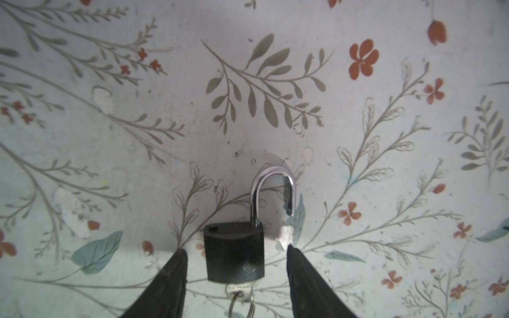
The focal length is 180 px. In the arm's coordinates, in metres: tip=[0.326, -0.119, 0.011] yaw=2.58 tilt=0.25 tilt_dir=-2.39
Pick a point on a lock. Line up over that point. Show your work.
Lock: at (234, 241)
Spot straight below the gripper: (238, 260)
Gap right in the picture ≈ -0.002 m
Gap up in the picture ≈ 0.012 m
Picture right, in the arm's axes = (cos(yaw), sin(yaw)) = (cos(2.58), sin(2.58)) = (-0.846, 0.533)
Picture up, in the arm's axes = (-sin(yaw), cos(yaw)) = (-0.533, -0.846)
Move = gap right × picture right + gap up × picture up = -0.002 × (-0.846, 0.533) + 0.012 × (-0.533, -0.846) = (-0.005, -0.011) m
Target = tip + move = (0.326, -0.119) + (-0.005, -0.011) = (0.321, -0.130) m
Distance to move = √((-0.005)² + (-0.011)²) = 0.012 m
Lined up already (within 0.02 m)? 0.012 < 0.02, so yes
